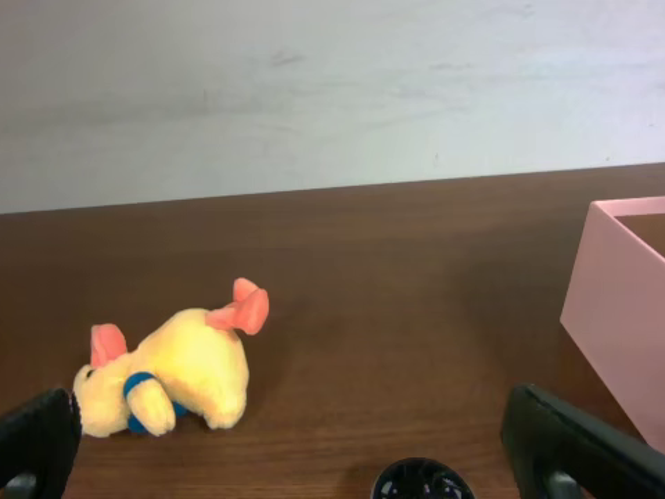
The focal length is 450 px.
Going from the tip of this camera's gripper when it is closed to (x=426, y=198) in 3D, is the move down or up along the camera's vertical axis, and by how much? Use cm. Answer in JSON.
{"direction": "up", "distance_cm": 9.7}

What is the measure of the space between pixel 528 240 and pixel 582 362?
17.4 cm

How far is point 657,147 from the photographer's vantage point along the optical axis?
0.614 m

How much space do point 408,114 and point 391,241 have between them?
18.8 centimetres

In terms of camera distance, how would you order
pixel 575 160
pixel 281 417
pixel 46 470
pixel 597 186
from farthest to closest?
pixel 575 160 → pixel 597 186 → pixel 281 417 → pixel 46 470

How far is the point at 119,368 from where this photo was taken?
287 millimetres

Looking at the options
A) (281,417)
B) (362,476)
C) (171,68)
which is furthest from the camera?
(171,68)

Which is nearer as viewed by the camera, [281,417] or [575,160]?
[281,417]

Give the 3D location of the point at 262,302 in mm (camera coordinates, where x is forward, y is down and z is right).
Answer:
(307, 37, -49)

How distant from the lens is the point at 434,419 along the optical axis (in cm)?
29.2

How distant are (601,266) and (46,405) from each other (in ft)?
1.029

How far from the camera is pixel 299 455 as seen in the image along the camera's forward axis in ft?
0.895

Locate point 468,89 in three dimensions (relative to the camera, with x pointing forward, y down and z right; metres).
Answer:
(0.566, -0.196, 0.166)

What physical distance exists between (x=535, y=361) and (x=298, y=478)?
0.186m

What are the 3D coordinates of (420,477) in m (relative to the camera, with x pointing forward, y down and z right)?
(0.232, 0.116, 0.044)

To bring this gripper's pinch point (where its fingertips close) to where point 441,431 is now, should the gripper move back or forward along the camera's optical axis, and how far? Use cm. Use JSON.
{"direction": "forward", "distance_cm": 18.9}

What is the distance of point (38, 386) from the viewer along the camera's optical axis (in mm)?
330

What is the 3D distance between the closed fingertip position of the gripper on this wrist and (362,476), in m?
0.192

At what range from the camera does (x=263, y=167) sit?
1.989ft

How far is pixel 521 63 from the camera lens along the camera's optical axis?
0.553 meters

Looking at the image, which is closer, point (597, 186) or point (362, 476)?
point (362, 476)

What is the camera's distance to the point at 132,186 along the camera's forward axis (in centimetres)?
61.3

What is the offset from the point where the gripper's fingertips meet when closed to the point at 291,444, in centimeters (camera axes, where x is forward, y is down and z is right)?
(18.5, 8.8, -1.7)

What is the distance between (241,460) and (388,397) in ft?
0.344

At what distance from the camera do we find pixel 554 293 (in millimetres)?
398

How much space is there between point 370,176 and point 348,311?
0.906 ft

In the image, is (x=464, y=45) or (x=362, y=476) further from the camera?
(x=464, y=45)
